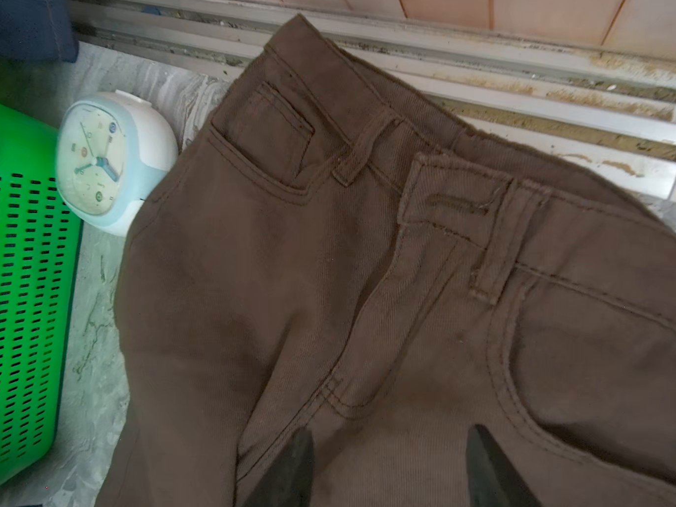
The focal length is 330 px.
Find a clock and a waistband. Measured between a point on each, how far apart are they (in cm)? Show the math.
Clock: at (118, 150), depth ≈ 24.1 cm
Waistband: at (597, 245), depth ≈ 14.2 cm
Offset across the image ≈ 29.2 cm
Depth offset = 24.1 - 14.2 = 9.9 cm
Straight-line distance = √(offset across the image² + depth offset²) = √(29.2² + 9.9²) = 30.8 cm
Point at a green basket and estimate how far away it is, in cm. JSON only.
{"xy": [6, 225], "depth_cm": 25.0}
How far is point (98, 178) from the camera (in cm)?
24.7
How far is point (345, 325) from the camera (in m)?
0.204
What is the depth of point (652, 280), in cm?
13.6
